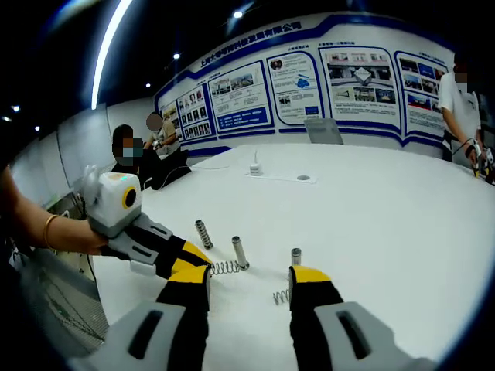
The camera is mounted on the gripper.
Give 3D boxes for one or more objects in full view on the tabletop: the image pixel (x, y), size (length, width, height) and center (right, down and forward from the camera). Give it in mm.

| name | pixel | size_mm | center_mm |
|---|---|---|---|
| silver metal cylinder | [243, 263] | [13, 7, 55] | [-9, 97, 212] |

